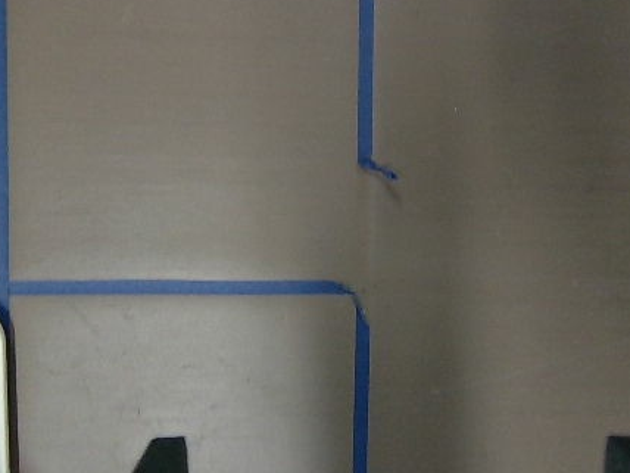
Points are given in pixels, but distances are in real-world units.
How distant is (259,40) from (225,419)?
0.258 metres

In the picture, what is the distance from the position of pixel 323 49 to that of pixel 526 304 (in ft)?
0.737

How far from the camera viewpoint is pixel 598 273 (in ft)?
1.545

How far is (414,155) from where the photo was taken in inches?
18.18

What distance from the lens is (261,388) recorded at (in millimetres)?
475

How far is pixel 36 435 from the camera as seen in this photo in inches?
18.77

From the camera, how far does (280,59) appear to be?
0.455 m

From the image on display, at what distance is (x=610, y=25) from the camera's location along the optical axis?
0.456 metres

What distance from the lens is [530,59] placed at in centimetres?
45.7

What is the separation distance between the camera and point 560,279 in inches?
18.53

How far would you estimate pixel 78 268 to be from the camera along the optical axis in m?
0.466

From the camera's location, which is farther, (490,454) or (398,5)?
(490,454)

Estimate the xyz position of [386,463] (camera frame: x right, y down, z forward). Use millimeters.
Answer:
(50, 158, 481)

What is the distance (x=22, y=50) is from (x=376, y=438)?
352 mm

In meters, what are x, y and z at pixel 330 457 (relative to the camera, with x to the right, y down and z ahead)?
(0.011, 0.153, 0.480)

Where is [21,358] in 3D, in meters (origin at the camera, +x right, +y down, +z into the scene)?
(-0.196, 0.081, 0.472)

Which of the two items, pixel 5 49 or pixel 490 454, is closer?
pixel 5 49

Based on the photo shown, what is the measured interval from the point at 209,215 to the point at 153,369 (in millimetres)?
111

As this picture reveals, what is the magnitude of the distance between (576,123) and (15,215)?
15.13 inches

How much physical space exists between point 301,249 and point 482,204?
0.421 feet
